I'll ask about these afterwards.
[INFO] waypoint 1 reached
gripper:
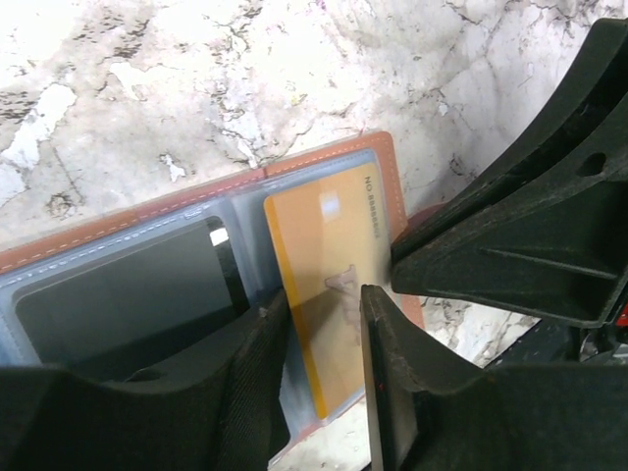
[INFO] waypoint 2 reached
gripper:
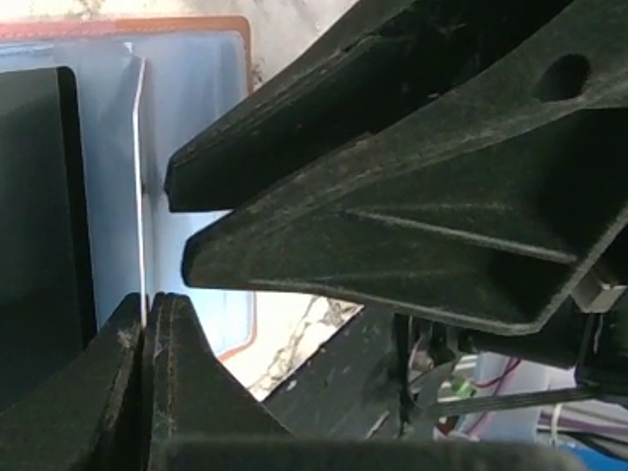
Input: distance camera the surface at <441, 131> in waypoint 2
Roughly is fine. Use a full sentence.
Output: The surface at <441, 131> in waypoint 2 sits 14 centimeters from the camera.
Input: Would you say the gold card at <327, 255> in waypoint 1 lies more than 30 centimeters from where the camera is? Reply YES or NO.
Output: NO
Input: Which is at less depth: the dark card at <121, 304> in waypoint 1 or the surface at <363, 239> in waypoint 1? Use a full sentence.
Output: Of the two, the dark card at <121, 304> in waypoint 1 and the surface at <363, 239> in waypoint 1, the one nearest the camera is the dark card at <121, 304> in waypoint 1.
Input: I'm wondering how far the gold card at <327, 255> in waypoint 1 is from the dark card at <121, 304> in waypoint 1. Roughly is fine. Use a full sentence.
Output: Taking depth into account, the dark card at <121, 304> in waypoint 1 and the gold card at <327, 255> in waypoint 1 are 7 centimeters apart.
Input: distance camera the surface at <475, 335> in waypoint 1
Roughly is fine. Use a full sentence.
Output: Along the camera's viewing axis, the surface at <475, 335> in waypoint 1 is 23 centimeters out.
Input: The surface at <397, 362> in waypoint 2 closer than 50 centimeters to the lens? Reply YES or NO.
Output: YES
